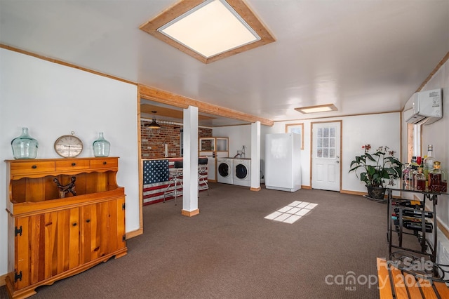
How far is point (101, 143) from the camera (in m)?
2.51
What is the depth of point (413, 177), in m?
2.31
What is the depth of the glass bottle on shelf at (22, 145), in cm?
194.0
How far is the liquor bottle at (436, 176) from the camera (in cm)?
200.4
